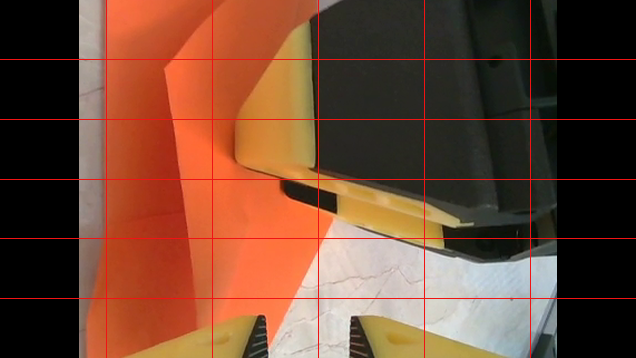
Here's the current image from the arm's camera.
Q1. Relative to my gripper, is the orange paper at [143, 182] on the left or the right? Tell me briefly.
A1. That's left.

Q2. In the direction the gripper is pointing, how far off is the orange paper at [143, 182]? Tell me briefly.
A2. Roughly 1.5 inches ahead of the tips.

